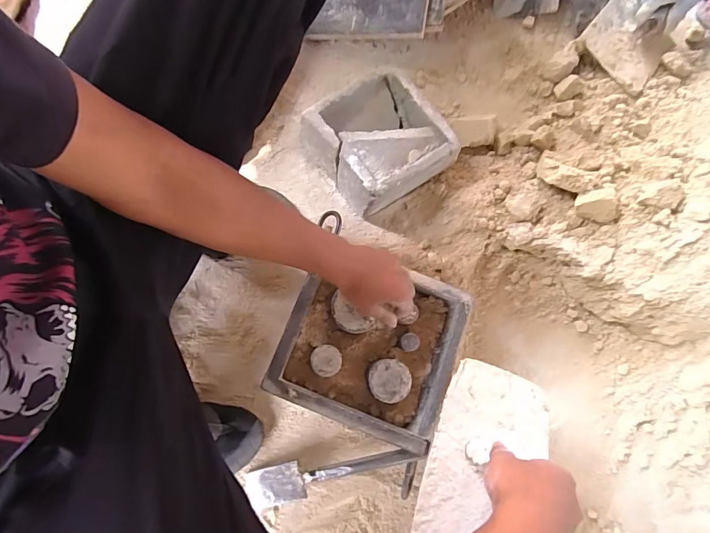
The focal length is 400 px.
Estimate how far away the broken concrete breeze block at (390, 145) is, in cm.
73.7
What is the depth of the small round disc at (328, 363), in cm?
58.8
